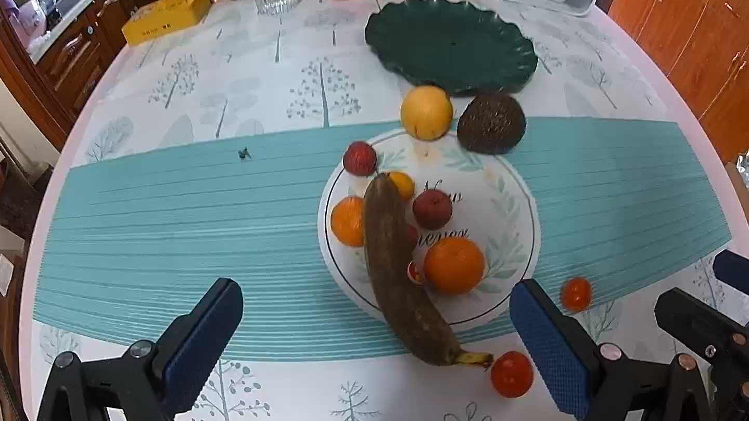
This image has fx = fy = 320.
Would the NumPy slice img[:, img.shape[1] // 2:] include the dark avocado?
Yes.

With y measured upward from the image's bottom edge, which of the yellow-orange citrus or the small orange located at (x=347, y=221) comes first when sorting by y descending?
The yellow-orange citrus.

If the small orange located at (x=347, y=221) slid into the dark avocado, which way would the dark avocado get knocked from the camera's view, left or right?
Right.

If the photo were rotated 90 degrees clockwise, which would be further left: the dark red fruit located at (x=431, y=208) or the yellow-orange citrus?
The dark red fruit.

